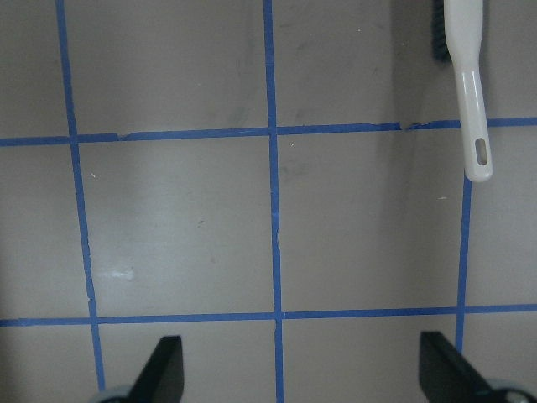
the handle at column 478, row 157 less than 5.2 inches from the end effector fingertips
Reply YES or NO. NO
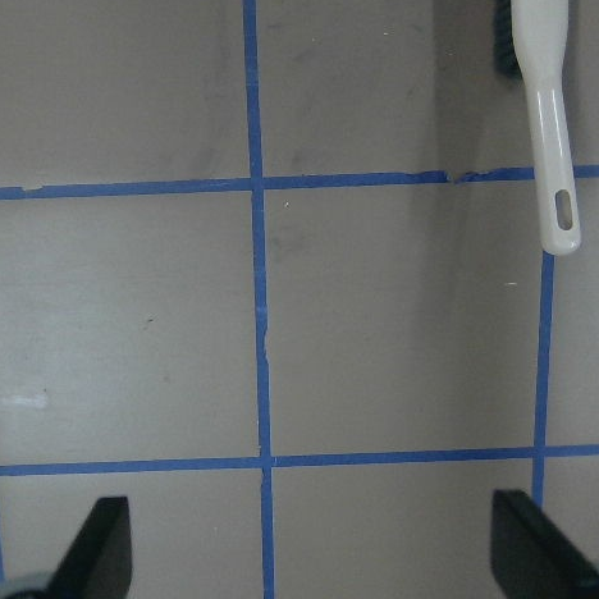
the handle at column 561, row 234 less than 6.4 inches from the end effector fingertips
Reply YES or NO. NO
